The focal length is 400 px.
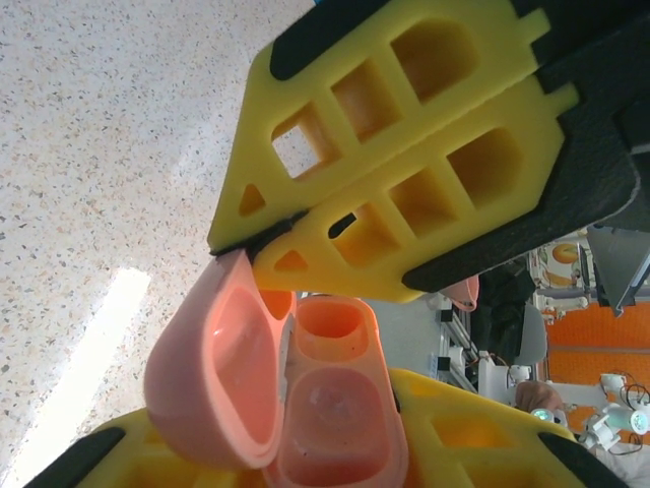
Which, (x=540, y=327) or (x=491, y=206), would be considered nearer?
(x=491, y=206)

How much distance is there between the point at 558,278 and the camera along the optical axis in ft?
12.582

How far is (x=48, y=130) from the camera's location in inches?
9.42

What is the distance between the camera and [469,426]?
6.6 centimetres

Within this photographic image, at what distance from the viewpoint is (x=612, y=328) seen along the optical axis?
334.2 centimetres

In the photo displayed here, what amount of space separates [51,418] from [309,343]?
8.80 inches

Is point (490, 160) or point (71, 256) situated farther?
point (71, 256)

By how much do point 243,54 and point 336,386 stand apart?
40.8cm

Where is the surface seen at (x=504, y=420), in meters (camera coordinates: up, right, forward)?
(-0.029, 0.029, 0.064)

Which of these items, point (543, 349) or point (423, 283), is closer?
point (423, 283)

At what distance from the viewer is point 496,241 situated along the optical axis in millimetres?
65

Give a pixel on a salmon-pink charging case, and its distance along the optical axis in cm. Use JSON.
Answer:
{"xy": [335, 407], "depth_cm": 6.6}

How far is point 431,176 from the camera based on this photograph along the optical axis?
65mm

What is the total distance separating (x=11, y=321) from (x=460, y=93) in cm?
25.5

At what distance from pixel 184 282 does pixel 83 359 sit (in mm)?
89

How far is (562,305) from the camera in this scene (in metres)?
2.752

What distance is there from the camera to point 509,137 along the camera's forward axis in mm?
60

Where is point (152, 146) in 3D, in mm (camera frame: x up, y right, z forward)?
(74, -132, 301)
